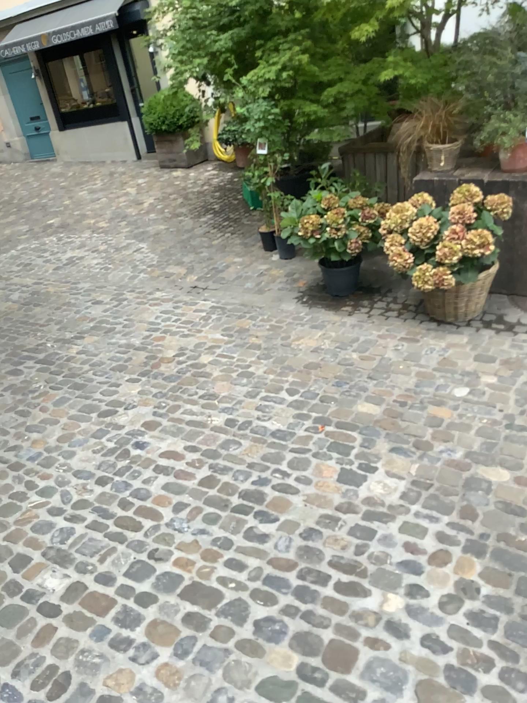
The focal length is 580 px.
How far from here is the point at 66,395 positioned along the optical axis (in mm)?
3295

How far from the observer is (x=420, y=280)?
3.28 meters

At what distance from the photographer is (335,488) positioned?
2295mm

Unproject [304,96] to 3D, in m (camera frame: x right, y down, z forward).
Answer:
(0.34, -1.97, 4.64)

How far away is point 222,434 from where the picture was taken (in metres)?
2.74

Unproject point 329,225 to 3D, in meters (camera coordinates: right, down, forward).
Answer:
(0.45, -0.79, 3.85)

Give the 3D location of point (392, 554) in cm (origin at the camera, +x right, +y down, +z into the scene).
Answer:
(44, 71, 196)

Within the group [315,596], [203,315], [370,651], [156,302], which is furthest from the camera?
[156,302]

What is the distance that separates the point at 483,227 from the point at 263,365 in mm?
1510

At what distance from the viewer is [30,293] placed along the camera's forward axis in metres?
4.98

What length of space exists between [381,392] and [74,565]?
159 cm

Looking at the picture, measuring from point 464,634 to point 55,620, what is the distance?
1280 mm

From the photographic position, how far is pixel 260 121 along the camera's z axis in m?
4.74

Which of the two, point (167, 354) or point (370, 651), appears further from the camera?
point (167, 354)

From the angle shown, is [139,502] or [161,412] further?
[161,412]

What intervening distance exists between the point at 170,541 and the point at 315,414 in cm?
95

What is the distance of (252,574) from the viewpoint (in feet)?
6.43

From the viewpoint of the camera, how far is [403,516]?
2113 millimetres

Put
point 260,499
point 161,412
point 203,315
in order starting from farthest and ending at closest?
point 203,315, point 161,412, point 260,499

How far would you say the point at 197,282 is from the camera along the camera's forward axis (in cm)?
473

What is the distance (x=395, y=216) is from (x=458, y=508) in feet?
6.10

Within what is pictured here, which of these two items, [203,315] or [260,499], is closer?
[260,499]

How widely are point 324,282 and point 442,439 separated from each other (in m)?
1.85
